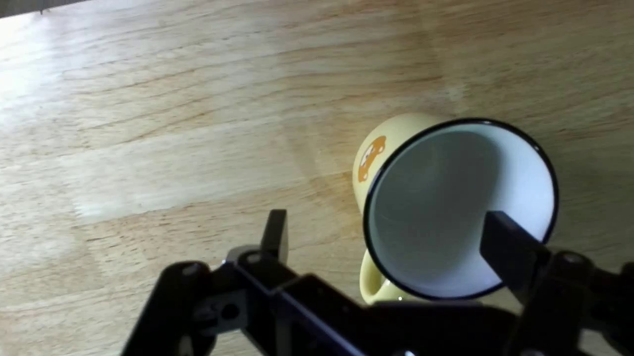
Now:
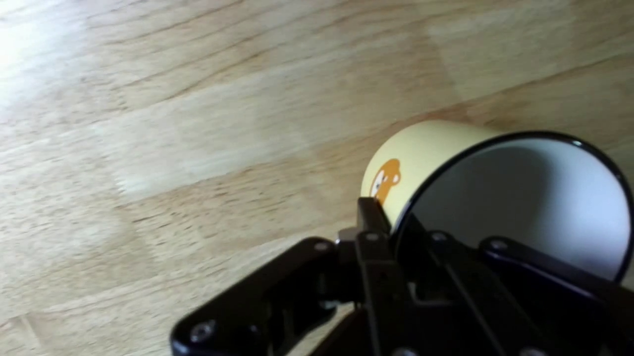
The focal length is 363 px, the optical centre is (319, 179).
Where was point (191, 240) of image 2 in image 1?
[136, 260]
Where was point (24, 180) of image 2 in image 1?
out of view
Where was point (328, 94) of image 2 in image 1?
[261, 151]
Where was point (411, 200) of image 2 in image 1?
moved
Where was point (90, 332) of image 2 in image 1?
[40, 332]
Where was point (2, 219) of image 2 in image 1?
out of view
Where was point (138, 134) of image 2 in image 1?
[97, 168]
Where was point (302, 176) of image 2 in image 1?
[236, 215]
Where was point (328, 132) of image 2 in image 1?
[259, 181]
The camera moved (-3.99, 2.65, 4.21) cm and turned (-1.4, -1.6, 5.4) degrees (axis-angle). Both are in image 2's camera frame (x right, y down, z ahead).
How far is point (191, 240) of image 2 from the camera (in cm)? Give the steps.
Match in image 1: (136, 260)
Lens distortion: small
Without the rotation = (136, 260) rotated by (1.4, 1.6, -5.4) degrees = (157, 266)
Disparity in x = 157 - 191 = -34 px
Pixels from centre = 157 - 319 = -162 px
Depth = (focal length · move right - pixels from centre · move ahead) / disparity = (363 · (-3.99) - (-162) · 4.21) / (-34) = (-1448.37 - (-682.02)) / (-34) = -766.35 / (-34) = 22.5 cm
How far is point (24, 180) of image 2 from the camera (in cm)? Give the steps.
Match in image 1: out of view, so can't triangulate
Depth by eye ≈ 21.5 cm
